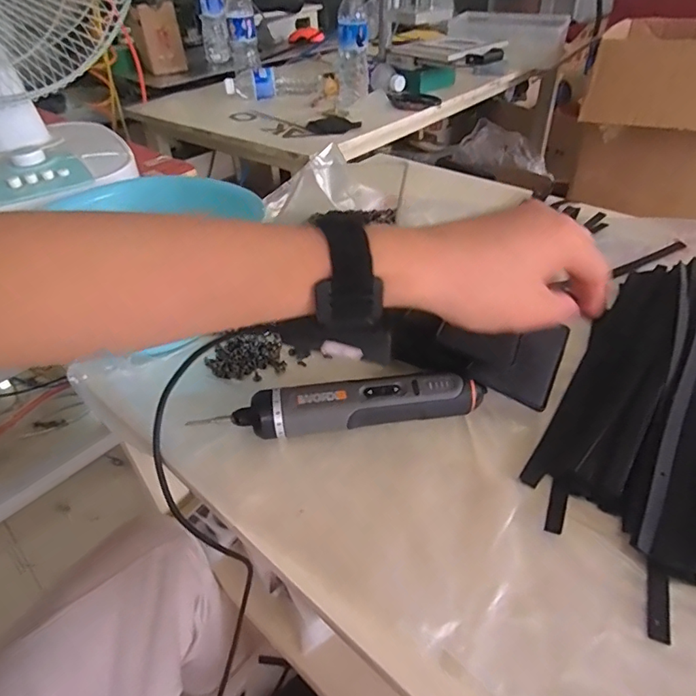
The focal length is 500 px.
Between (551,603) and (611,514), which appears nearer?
(551,603)

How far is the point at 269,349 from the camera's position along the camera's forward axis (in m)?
0.453

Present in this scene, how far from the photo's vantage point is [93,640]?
1.594 feet

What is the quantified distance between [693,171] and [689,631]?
3.854 ft

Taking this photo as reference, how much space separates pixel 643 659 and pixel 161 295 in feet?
1.000

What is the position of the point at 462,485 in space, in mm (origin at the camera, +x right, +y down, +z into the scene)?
(78, 94, 341)

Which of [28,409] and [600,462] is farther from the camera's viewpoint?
[28,409]

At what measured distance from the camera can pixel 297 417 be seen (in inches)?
14.31

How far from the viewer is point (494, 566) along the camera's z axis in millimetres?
296

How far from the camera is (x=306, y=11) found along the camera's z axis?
242.6cm

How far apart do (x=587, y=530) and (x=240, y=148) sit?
2.916 feet

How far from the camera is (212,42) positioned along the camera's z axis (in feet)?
4.525

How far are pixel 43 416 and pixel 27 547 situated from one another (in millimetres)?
451

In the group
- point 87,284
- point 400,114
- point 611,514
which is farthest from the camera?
point 400,114

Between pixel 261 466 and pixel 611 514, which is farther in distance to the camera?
pixel 261 466

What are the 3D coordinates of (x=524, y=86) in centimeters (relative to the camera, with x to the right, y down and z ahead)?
(71.0, -105.6, 200.9)

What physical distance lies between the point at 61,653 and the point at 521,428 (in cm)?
47.0

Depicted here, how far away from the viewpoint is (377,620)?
27.5 cm

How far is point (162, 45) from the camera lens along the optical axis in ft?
4.269

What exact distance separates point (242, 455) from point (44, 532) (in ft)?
3.622

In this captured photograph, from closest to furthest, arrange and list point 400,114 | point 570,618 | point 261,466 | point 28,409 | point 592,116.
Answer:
point 570,618 < point 261,466 < point 400,114 < point 592,116 < point 28,409

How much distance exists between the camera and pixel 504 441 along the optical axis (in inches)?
14.36

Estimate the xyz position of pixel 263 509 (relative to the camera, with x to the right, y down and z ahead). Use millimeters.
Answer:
(-56, 107, 331)
